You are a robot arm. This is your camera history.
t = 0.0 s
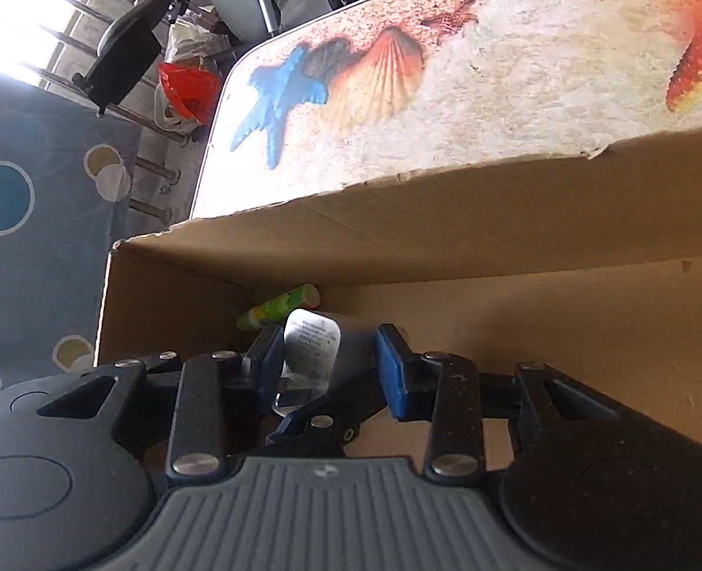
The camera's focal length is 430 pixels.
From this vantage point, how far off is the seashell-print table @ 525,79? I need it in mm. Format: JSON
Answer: {"value_mm": 223}
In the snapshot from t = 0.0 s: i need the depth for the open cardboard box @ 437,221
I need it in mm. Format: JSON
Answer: {"value_mm": 146}
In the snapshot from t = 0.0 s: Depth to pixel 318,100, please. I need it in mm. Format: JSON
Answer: {"value_mm": 328}
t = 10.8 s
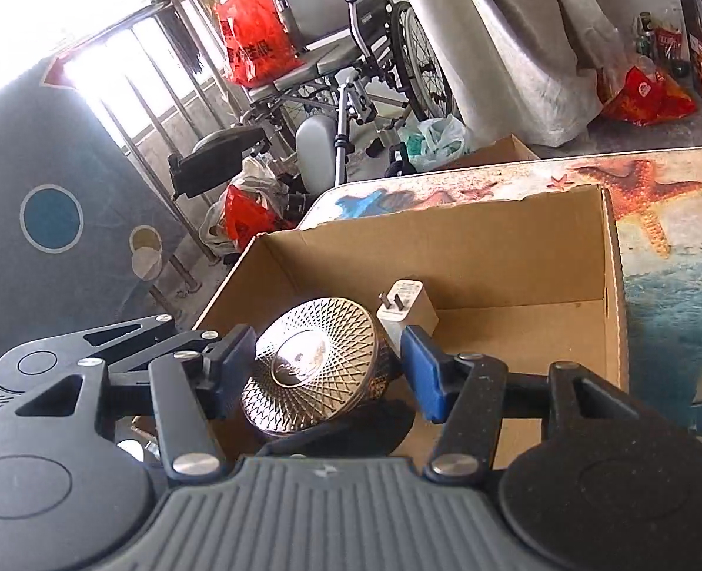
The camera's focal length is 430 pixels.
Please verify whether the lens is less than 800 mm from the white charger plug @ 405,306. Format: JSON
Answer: {"value": true}
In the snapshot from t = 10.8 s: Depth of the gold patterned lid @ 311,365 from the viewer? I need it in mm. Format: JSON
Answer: {"value_mm": 138}
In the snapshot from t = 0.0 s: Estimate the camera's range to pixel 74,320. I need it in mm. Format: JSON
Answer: {"value_mm": 1134}
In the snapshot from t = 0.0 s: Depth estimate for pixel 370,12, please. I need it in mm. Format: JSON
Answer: {"value_mm": 315}
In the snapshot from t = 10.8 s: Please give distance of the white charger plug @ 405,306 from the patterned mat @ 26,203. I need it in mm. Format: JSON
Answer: {"value_mm": 1266}
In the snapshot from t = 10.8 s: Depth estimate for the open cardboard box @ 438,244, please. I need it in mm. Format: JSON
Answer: {"value_mm": 354}
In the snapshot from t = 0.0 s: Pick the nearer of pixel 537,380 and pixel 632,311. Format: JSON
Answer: {"value": "pixel 537,380"}
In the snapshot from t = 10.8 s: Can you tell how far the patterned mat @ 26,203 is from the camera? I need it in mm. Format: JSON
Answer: {"value_mm": 1065}
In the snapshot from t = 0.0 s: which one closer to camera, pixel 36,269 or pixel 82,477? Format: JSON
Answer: {"value": "pixel 82,477"}
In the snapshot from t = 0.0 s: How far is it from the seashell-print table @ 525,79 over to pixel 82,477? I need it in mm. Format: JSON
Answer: {"value_mm": 266}
